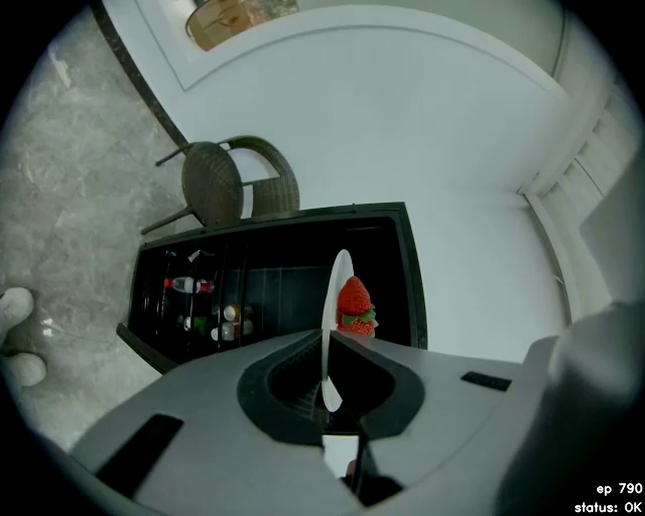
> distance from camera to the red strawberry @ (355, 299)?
13.4 centimetres
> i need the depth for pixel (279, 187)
79.6 centimetres
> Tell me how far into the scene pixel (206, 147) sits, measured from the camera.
46.0 centimetres
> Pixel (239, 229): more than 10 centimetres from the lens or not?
yes
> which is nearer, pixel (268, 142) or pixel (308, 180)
pixel (268, 142)
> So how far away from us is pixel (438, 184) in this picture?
86.1 centimetres
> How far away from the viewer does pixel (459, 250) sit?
75.3 centimetres
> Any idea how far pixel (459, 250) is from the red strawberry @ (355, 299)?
101.8 centimetres
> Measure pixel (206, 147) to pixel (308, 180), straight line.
56.9 centimetres
